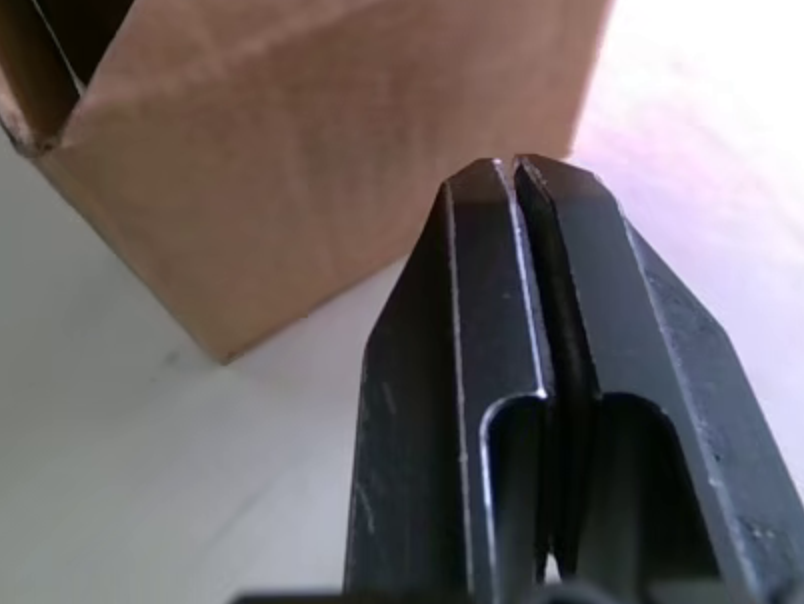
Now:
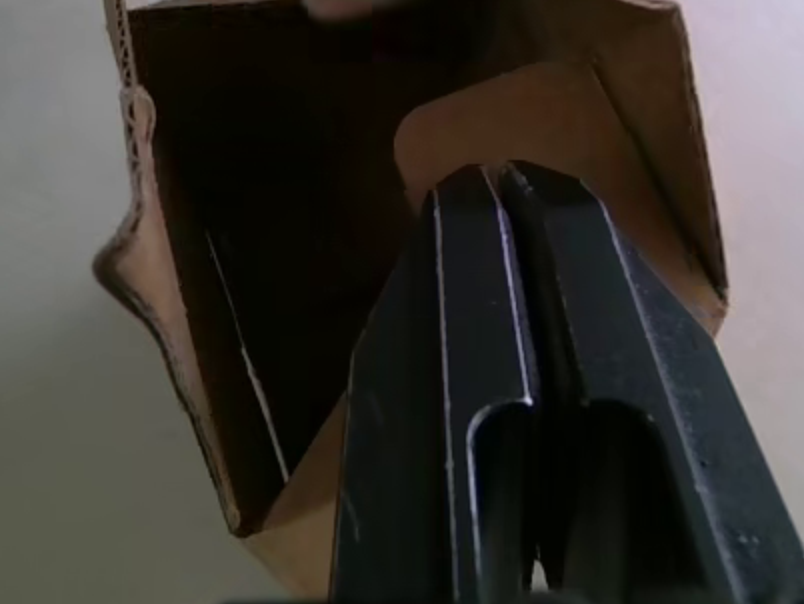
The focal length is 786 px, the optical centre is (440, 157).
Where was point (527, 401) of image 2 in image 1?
on the gripper
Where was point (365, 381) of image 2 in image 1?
on the gripper
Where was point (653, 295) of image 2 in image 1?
on the gripper
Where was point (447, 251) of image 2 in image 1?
on the gripper
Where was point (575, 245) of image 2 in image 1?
on the gripper
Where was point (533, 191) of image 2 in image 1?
on the gripper
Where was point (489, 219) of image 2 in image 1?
on the gripper
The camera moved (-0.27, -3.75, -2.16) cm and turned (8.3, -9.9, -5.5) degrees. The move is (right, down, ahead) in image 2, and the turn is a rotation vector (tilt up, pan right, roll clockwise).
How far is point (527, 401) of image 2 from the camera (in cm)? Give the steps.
Same point in image 1: it moves with the camera, so can't triangulate
Depth ≈ 5.9 cm
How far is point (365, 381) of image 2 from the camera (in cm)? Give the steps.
Same point in image 1: it moves with the camera, so can't triangulate
Depth ≈ 6.2 cm
